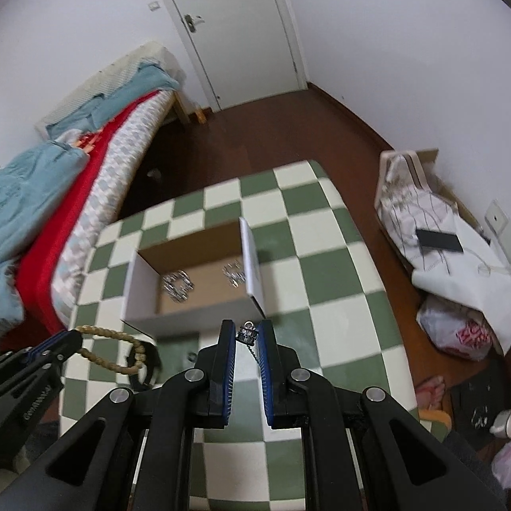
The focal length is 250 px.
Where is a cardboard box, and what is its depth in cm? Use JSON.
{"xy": [202, 253], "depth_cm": 37.0}
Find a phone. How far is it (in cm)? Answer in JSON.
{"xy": [430, 239], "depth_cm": 52.8}
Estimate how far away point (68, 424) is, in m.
0.277
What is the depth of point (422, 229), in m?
0.551
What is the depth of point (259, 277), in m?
0.333
